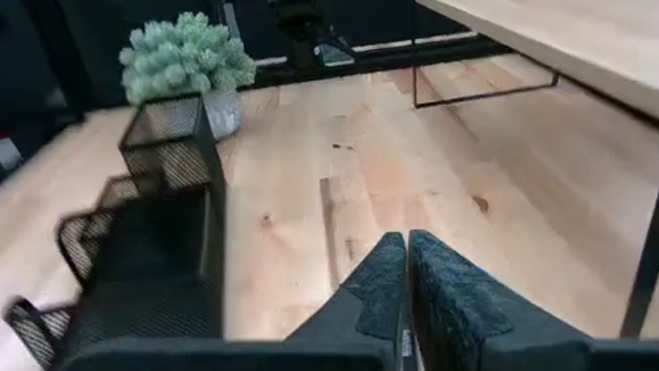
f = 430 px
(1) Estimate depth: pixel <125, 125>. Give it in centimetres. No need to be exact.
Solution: 67 centimetres
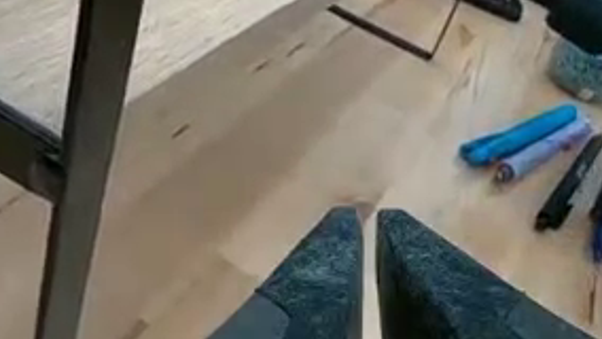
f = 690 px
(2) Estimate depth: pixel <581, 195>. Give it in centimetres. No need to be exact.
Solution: 41 centimetres
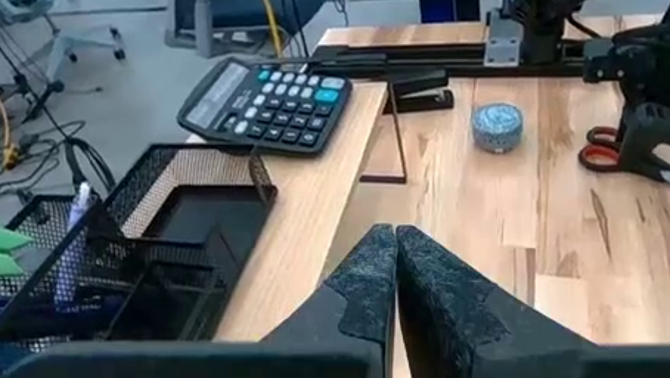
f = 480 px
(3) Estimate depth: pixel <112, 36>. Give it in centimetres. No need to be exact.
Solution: 306 centimetres
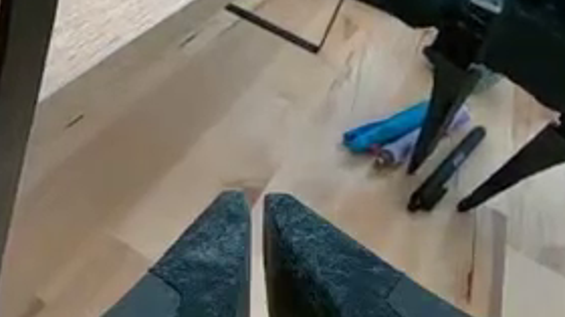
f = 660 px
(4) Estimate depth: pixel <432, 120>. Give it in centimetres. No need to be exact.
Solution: 39 centimetres
